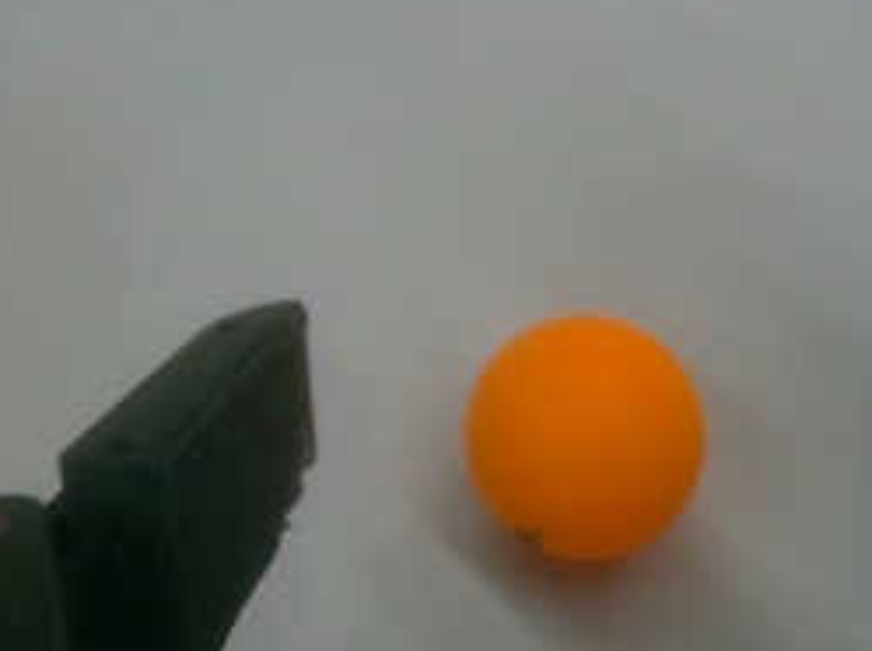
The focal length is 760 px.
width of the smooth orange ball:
40mm
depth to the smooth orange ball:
120mm
